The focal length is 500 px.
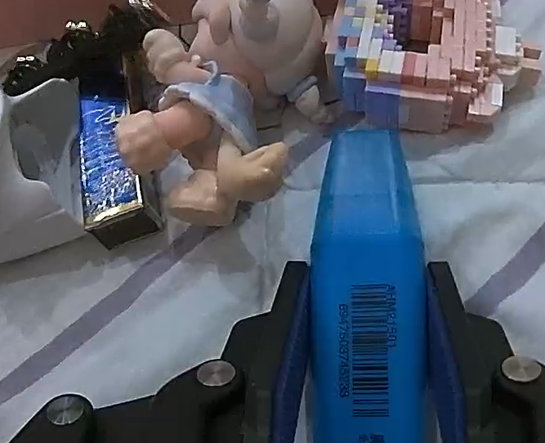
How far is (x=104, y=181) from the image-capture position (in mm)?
138

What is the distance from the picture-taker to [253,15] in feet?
0.409

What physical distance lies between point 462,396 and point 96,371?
96 millimetres

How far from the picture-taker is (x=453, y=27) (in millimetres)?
123

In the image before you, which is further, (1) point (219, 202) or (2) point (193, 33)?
(2) point (193, 33)

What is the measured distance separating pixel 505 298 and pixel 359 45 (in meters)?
0.076

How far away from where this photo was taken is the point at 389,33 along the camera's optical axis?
12.8 cm

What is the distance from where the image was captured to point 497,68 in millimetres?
122

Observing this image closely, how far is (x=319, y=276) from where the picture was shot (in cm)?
10.6

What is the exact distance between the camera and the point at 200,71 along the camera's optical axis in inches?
4.91

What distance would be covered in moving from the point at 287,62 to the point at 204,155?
0.117 feet

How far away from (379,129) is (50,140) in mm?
101

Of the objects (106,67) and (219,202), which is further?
(106,67)

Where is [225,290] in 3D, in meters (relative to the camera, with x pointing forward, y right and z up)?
(0.129, -0.012, -0.018)

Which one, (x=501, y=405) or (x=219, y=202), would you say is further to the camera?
(x=219, y=202)

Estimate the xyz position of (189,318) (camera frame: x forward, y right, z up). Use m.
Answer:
(0.128, -0.022, -0.025)

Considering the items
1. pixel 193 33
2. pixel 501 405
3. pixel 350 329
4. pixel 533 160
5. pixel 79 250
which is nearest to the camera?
pixel 501 405

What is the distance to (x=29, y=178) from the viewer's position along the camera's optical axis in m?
0.137

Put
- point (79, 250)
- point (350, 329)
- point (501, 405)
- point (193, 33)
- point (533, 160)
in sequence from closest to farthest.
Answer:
point (501, 405) < point (350, 329) < point (533, 160) < point (79, 250) < point (193, 33)

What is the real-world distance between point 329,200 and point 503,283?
1.84 inches

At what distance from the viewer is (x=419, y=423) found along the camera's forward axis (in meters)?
0.095

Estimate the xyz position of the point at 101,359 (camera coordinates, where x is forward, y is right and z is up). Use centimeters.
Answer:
(12.9, -4.7, -3.8)

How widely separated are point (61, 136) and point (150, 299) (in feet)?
0.199
